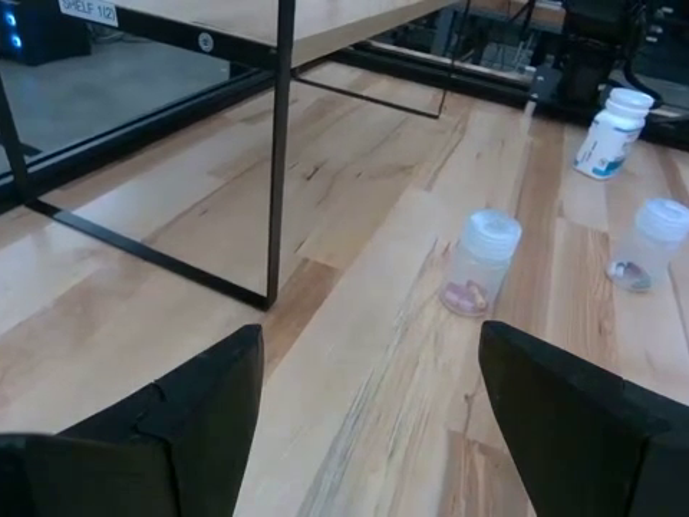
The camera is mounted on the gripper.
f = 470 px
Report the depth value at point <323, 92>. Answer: 24.0 in or so.
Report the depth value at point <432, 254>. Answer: 13.7 in or so.
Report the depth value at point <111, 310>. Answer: 10.1 in or so.
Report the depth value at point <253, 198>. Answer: 14.7 in or so.
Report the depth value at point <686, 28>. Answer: 125.0 in or so.
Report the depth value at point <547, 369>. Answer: 3.1 in or so.
